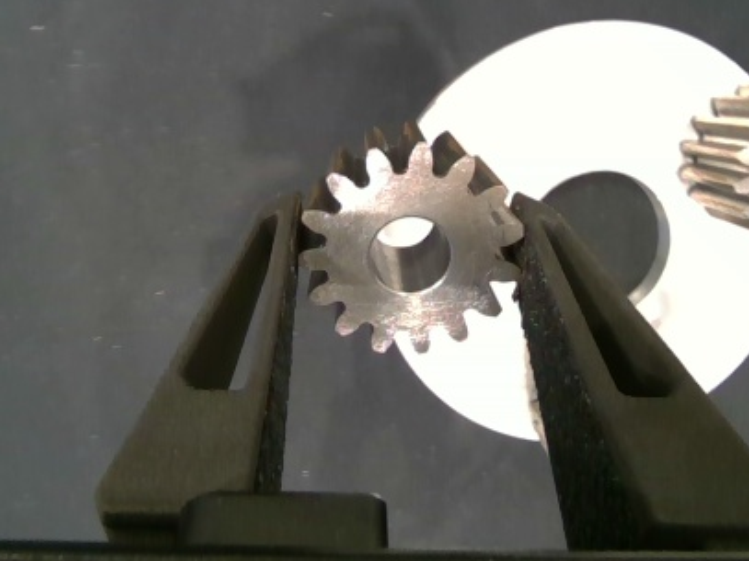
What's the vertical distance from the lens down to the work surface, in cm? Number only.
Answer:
18.4
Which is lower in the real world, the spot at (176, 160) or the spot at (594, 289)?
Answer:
spot at (176, 160)
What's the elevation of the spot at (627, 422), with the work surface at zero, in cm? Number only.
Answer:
12.1
